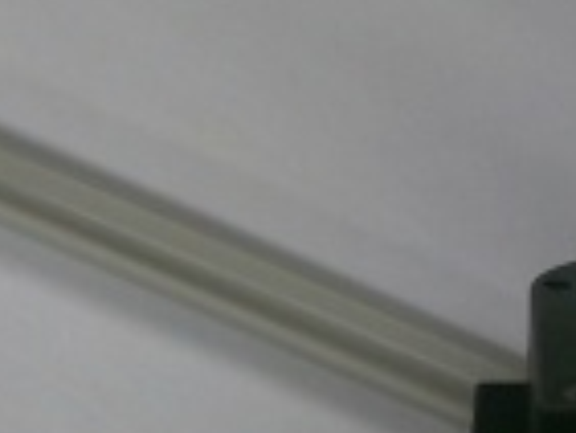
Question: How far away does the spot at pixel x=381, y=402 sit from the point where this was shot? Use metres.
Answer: 0.106

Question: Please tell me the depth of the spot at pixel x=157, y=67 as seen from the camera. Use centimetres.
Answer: 15.5

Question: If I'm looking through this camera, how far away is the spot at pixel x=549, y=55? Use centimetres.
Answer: 14.1

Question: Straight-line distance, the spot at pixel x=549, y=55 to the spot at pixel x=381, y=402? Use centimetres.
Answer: 6.7

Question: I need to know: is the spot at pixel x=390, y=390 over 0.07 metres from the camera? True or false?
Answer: True

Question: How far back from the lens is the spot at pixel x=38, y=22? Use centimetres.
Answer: 16.2

